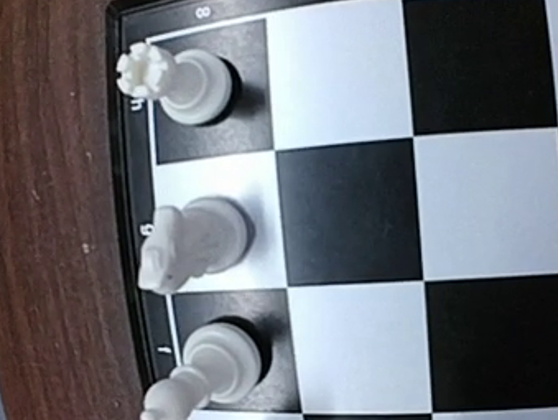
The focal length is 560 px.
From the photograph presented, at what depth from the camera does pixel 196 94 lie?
0.12 m

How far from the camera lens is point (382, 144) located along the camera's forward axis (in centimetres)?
12.0

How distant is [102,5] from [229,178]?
7.7 centimetres

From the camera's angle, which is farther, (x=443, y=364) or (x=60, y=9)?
(x=60, y=9)

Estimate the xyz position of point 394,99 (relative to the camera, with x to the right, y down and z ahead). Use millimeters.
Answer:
(24, -24, 118)

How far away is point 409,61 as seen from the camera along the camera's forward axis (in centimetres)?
11.7

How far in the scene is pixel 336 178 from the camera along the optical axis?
0.404ft

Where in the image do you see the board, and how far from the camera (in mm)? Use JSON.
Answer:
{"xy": [491, 178], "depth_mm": 112}

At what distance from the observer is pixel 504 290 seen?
11.2cm

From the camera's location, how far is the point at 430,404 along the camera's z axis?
119mm

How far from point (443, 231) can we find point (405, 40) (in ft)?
0.14

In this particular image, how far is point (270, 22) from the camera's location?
0.13 m

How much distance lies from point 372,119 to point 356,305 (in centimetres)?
4.2

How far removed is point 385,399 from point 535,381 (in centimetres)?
3.5

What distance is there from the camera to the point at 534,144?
0.11 m

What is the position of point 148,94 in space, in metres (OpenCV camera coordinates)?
(-0.026, -0.023, 0.108)

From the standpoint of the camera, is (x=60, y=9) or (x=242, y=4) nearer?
(x=242, y=4)

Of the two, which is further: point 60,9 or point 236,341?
point 60,9
